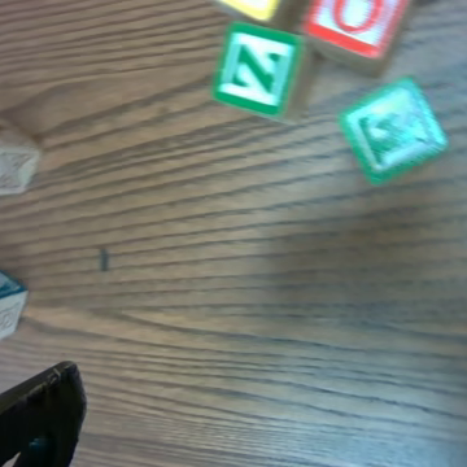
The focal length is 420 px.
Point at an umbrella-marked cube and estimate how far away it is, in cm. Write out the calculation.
Position in the image: (396, 136)
Endpoints: (372, 92), (412, 168)
Apparent span = sqrt((412 - 372)**2 + (168 - 92)**2) = 86 px
Physical span ~ 3.0 cm
Distance = focal length * physical span / apparent span = 420 * 3.0 / 86 = 14.7 cm
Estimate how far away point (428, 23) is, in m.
0.167
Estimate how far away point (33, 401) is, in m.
0.076
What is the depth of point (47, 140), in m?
0.220
